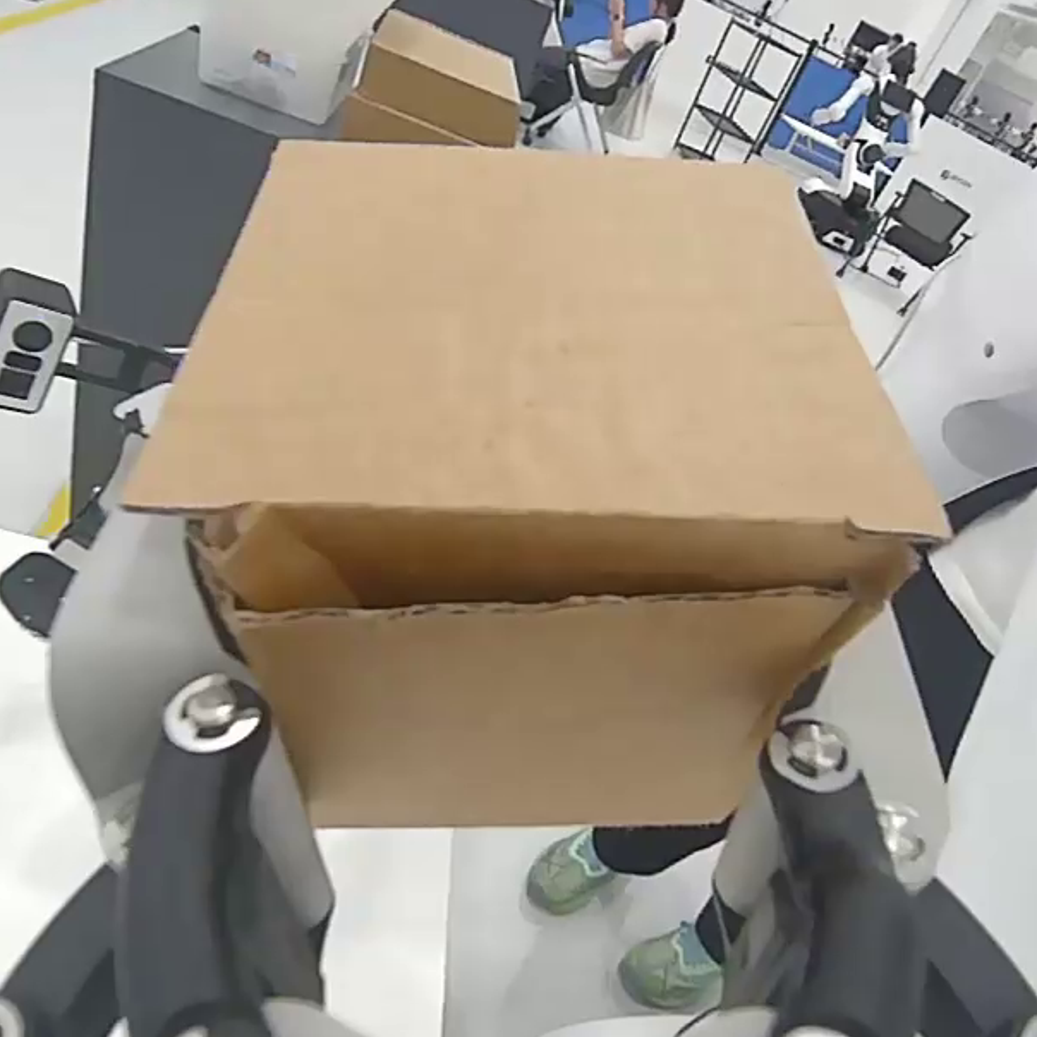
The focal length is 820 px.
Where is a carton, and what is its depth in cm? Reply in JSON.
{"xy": [510, 387], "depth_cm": 8.9}
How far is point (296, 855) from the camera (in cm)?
9.6
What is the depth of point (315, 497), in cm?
7.8
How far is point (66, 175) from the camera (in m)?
2.679
